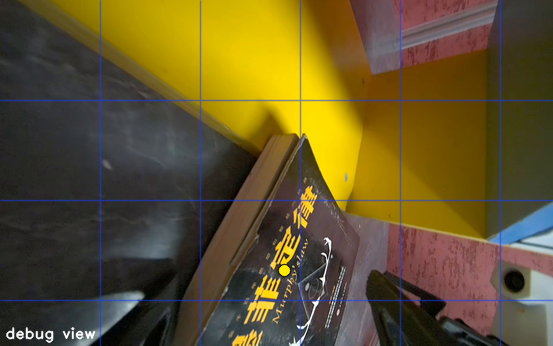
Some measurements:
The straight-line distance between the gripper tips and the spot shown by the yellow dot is 26 mm.
